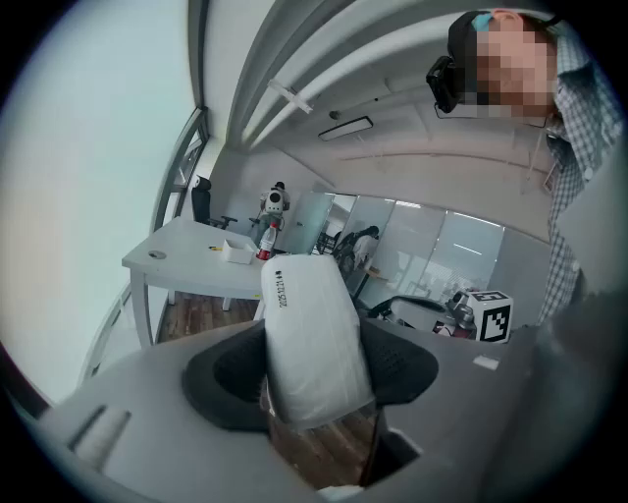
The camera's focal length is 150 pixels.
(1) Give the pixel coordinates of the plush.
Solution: I can't tell, because I don't see any plush.
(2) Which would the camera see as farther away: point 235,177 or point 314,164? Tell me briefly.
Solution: Point 314,164, by depth.
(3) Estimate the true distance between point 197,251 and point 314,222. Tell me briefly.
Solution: 13.2ft
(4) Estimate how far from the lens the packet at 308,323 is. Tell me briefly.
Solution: The packet at 308,323 sits about 0.2ft away.
